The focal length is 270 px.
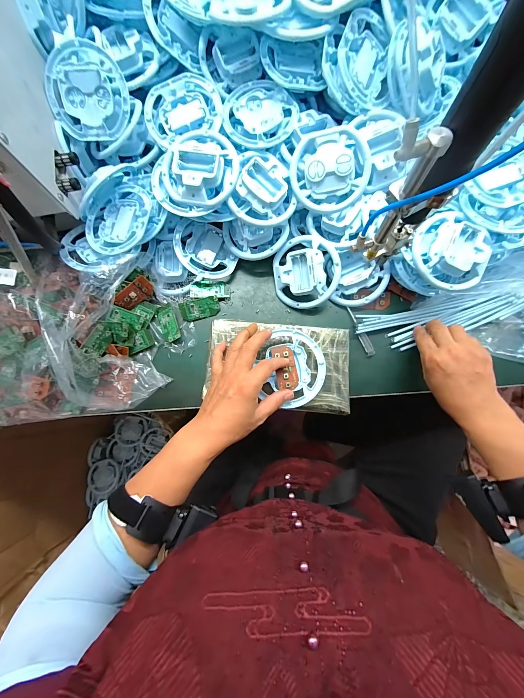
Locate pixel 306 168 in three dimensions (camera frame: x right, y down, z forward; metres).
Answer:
(0.060, -0.246, 0.371)

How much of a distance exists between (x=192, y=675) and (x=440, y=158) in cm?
36.5

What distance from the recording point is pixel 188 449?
0.996ft

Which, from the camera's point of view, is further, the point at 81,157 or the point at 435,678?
the point at 81,157

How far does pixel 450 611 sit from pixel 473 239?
386 millimetres

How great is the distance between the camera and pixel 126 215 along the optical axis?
1.280ft

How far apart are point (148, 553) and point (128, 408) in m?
0.176

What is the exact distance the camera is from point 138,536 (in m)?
0.270

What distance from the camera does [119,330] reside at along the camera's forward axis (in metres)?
0.396

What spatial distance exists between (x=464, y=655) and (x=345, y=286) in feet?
1.229

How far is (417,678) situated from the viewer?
0.514 feet

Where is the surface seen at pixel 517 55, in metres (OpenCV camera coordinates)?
(0.133, -0.154, 0.143)

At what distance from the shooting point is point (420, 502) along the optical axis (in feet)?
1.565

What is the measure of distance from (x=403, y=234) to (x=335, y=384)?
20.2 cm

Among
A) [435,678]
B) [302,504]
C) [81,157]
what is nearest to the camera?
[435,678]

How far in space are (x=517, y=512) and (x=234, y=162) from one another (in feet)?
1.726

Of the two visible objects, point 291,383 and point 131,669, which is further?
point 291,383

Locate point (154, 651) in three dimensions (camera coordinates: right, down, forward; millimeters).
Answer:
(-65, 184, 166)

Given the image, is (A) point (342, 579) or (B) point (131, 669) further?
(A) point (342, 579)

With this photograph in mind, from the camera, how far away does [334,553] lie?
219 mm

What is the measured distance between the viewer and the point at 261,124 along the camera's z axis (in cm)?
38.0

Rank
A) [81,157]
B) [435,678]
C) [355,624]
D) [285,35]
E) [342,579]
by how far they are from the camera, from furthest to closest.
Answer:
1. [81,157]
2. [285,35]
3. [342,579]
4. [355,624]
5. [435,678]

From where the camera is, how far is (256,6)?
0.332m
